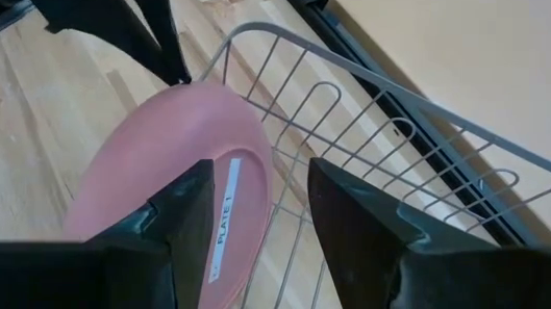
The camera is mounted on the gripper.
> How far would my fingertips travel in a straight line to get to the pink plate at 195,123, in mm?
92 millimetres
